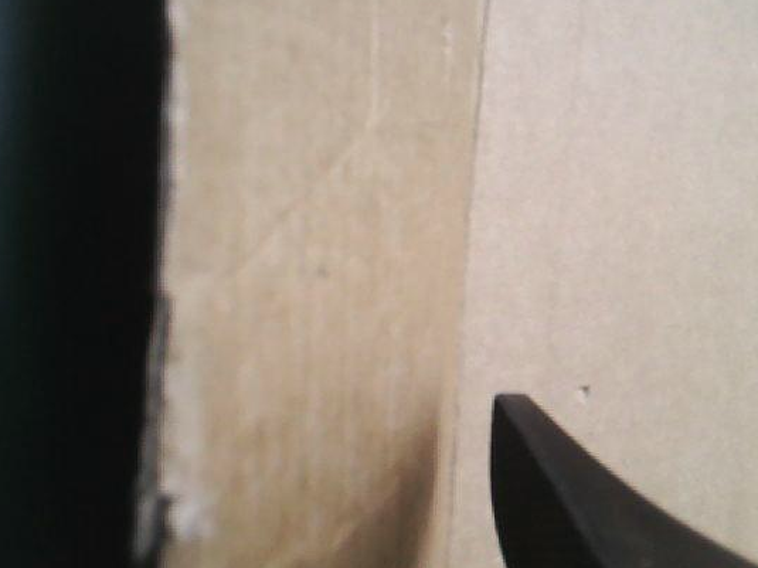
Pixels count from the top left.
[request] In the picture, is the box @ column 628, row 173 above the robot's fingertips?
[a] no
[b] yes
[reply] [b]
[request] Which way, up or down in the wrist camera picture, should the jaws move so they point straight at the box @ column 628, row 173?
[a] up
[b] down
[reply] [a]
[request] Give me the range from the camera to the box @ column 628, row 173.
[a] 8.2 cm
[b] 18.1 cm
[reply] [b]
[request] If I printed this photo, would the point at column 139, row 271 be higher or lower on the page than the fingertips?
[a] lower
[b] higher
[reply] [b]
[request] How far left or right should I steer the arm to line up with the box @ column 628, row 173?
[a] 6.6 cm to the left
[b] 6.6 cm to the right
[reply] [b]
